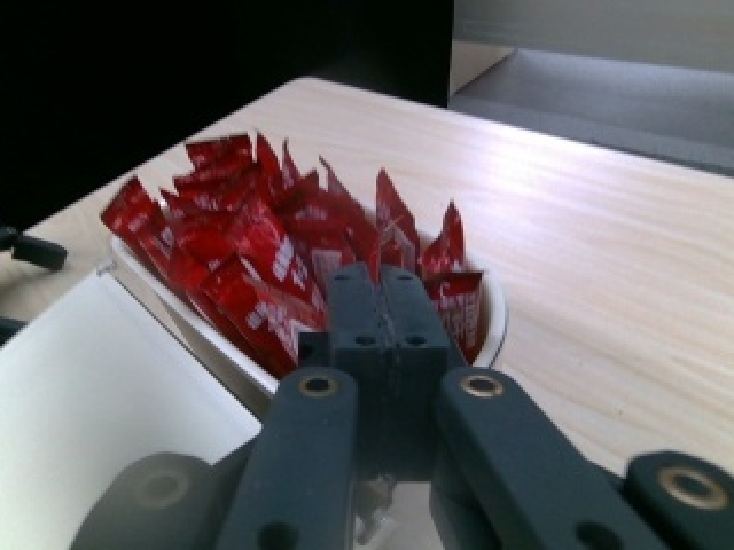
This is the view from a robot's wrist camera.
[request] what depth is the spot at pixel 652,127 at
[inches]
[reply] about 67.4 in
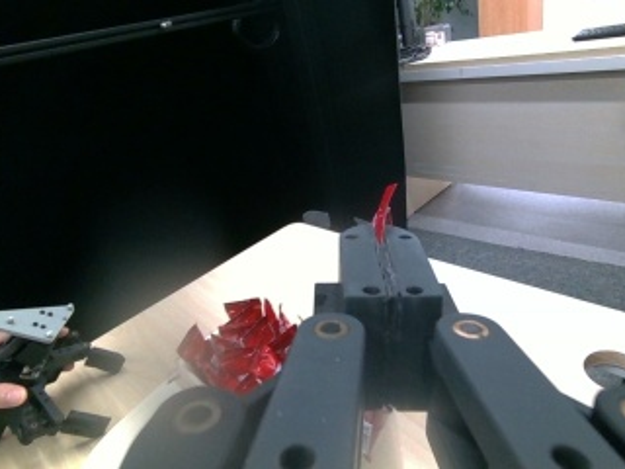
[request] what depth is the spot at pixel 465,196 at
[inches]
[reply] about 91.9 in
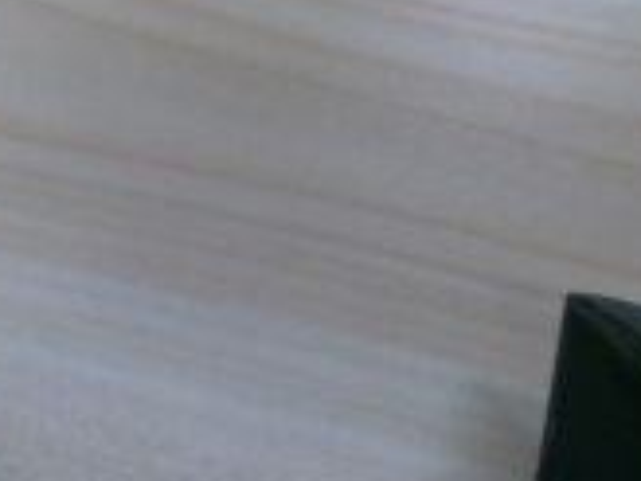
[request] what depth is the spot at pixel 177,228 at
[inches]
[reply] about 4.7 in
